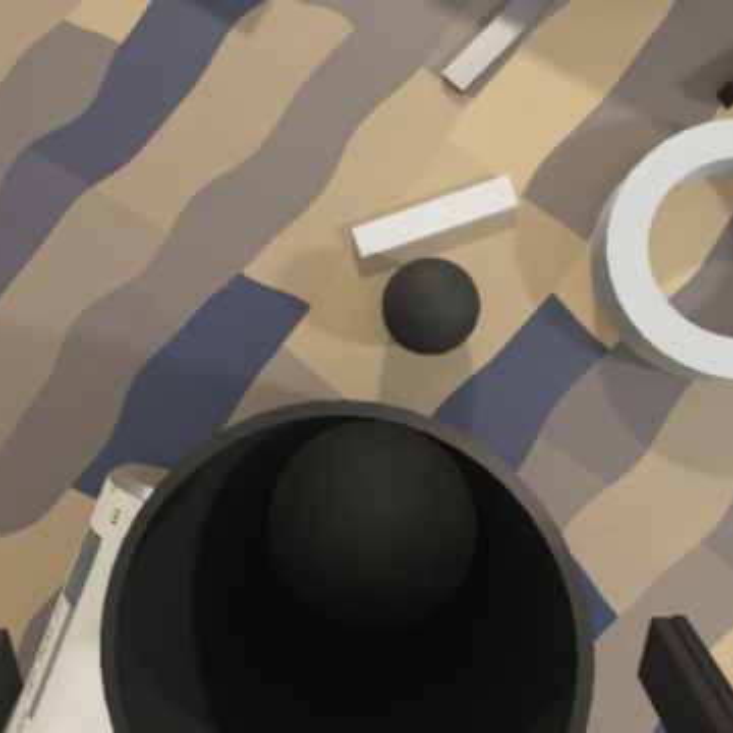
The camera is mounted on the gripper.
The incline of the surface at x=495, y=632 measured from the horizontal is 89°.
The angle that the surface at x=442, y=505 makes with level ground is 0°.
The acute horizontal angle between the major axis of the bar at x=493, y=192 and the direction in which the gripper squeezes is 17°.
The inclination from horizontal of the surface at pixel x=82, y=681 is 4°.
